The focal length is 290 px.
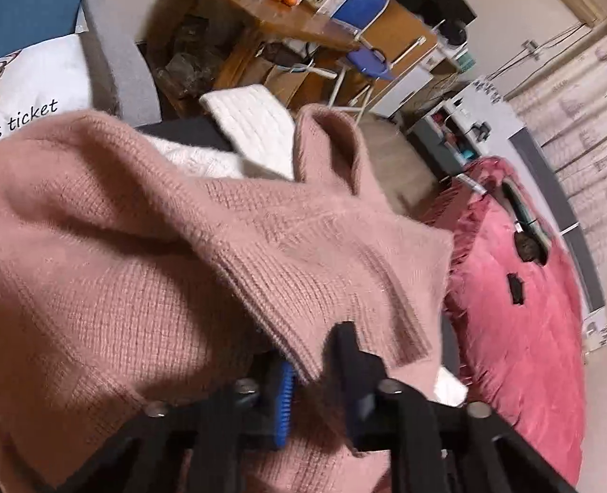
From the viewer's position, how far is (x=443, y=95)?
203.9cm

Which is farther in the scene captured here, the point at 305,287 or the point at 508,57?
the point at 508,57

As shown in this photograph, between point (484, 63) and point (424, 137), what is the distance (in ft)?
3.043

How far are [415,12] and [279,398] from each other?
2.290 m

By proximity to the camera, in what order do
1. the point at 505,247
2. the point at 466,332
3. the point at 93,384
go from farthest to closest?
the point at 505,247 > the point at 466,332 > the point at 93,384

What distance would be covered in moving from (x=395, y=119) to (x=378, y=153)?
69.1cm

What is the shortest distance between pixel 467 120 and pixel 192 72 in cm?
211.3

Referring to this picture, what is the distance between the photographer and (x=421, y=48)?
52.97 inches

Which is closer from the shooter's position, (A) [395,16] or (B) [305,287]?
(B) [305,287]

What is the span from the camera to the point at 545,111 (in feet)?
5.316

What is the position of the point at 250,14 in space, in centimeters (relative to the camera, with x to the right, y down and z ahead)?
(-13.8, -56.8, 54.8)

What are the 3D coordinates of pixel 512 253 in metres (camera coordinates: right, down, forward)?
(0.718, 0.021, 0.830)

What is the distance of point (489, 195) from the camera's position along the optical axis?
0.999 m

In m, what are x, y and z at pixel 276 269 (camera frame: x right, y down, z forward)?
(-0.009, 0.008, 0.098)

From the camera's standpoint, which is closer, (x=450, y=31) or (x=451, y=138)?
(x=450, y=31)

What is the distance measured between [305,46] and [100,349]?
1050 millimetres

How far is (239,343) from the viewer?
0.107 meters

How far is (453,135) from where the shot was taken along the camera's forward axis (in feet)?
6.500

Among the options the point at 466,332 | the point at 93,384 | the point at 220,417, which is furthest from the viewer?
the point at 466,332

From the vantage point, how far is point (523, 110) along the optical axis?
5.775 ft

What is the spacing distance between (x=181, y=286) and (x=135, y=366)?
1.48 inches

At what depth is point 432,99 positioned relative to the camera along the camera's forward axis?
2062 millimetres

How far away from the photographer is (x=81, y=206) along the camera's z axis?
0.348ft
